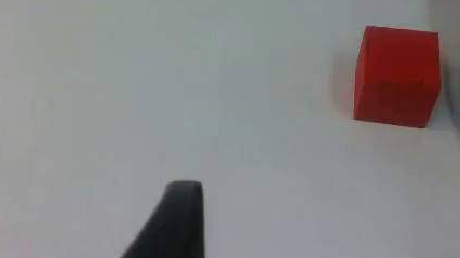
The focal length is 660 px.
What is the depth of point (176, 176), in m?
0.440
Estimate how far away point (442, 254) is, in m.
0.403
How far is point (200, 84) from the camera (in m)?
0.489
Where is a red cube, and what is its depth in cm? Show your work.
Location: (397, 76)
Opposite edges: (392, 125), (404, 28)
Size in the image = √((404 - 392)² + (125 - 28)²) = 98 px
True size ≈ 6.7 cm
Depth = focal length × true size / size in the image = 660 × 6.7 / 98 = 45.1 cm
